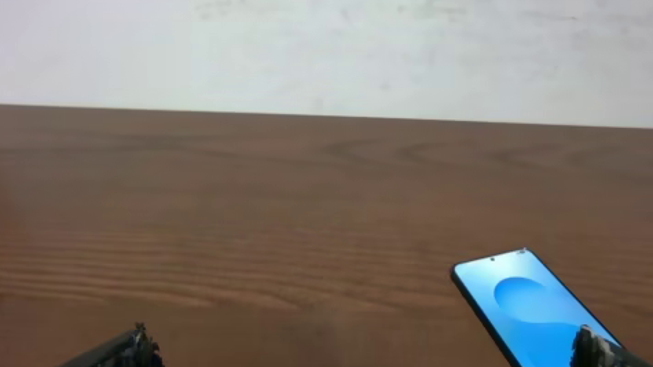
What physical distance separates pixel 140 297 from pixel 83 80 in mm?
409

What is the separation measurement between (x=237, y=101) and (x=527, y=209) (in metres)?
0.396

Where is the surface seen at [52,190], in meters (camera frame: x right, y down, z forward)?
(-0.267, 0.008, 0.464)

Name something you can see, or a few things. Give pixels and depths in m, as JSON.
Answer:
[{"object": "pale wall", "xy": [367, 25], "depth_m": 0.553}]

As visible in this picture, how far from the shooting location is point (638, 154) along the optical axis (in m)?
0.517

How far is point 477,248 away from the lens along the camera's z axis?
1.219 ft

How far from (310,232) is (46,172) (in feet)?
0.980

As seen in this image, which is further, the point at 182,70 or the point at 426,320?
the point at 182,70

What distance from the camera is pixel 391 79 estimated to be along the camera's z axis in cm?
58.3

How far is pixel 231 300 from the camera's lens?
1.078 ft

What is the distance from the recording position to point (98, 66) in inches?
24.20

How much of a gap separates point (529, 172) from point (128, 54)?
515mm

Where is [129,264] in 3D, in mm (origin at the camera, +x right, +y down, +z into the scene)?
(-154, 65, 365)

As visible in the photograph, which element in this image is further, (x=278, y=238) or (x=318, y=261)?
(x=278, y=238)

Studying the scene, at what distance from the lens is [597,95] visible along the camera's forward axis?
567mm

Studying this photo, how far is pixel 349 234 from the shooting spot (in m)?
0.393

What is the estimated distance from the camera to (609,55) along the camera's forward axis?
541 mm

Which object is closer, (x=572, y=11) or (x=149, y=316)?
(x=149, y=316)
